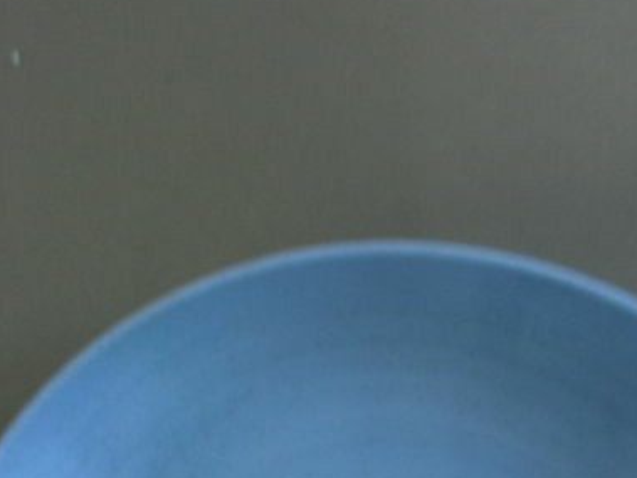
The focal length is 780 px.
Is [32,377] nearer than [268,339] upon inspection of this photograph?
No

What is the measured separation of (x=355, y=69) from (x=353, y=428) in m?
0.091

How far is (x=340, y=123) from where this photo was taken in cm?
20.3

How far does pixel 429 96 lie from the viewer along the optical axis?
20.1 cm

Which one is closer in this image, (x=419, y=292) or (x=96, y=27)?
(x=419, y=292)

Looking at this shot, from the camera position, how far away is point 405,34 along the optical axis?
0.204 metres

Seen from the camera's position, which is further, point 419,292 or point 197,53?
point 197,53

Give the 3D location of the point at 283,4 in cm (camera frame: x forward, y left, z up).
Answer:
(20.9, 0.9, 6.1)

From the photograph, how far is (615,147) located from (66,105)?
5.66 inches

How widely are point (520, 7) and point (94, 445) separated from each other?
0.491 ft

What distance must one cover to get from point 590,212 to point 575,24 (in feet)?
0.154

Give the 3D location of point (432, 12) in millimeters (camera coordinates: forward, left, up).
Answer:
(203, -29, 57)

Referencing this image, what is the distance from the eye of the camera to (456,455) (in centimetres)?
18.5

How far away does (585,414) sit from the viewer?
7.04 inches

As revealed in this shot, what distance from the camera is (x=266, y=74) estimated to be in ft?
0.681

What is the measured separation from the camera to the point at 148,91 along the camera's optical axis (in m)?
0.212

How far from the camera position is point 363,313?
181mm

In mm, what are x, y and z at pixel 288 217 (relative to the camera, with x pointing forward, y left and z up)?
(202, 8, 5)

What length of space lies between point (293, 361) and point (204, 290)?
1.20 inches

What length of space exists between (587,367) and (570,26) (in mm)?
84

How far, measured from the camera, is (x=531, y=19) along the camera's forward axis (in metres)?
0.199
